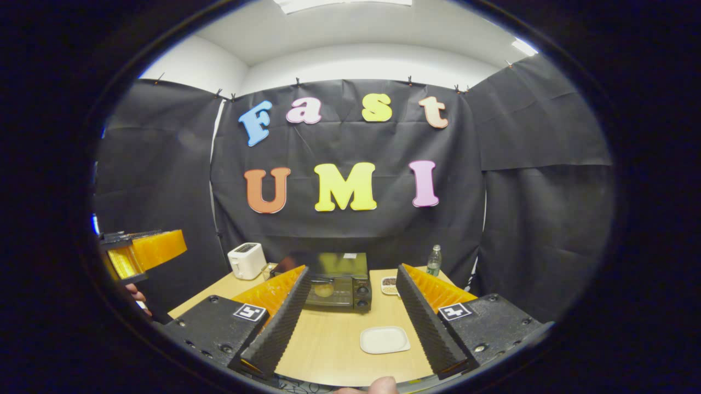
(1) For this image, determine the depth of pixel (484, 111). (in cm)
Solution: 82.6 centimetres.
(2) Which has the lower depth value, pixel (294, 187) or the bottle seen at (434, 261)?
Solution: The bottle seen at (434, 261).
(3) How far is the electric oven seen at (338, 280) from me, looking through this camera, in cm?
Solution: 48.6 centimetres.
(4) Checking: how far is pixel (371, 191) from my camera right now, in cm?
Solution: 99.2 centimetres.
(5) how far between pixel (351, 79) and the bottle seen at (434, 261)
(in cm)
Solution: 139.1 centimetres.
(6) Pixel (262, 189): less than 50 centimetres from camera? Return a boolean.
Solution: False
